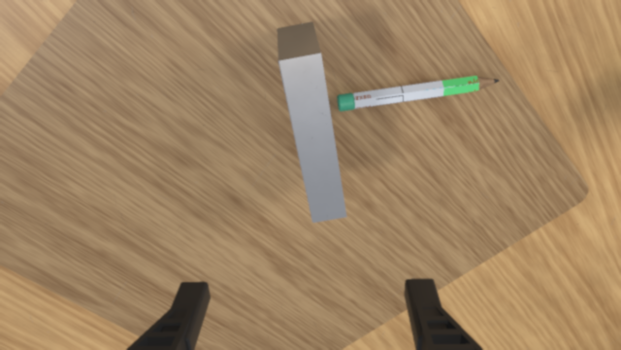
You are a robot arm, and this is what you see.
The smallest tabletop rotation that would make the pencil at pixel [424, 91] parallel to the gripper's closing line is 4 degrees.
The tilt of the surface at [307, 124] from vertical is 90 degrees.
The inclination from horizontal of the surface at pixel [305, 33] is 90 degrees.
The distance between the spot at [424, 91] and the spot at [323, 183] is 8.6 centimetres.
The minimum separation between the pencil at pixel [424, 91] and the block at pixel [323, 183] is 0.7 centimetres.
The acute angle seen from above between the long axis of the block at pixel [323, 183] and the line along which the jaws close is 83 degrees.
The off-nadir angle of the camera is 34 degrees.
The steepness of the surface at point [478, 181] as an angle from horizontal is 0 degrees.
